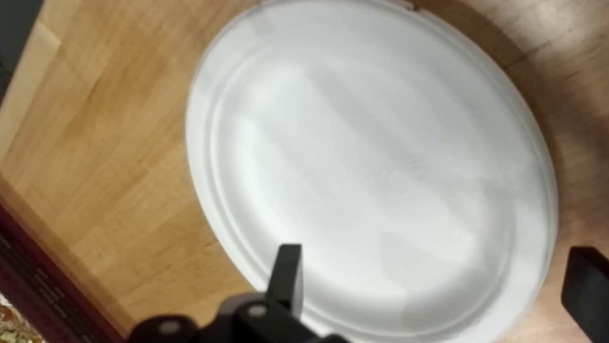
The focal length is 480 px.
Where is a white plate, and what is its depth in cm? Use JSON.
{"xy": [367, 146], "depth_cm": 17.8}
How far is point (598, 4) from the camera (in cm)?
12.9
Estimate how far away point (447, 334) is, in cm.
18.5
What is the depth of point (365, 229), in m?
0.196
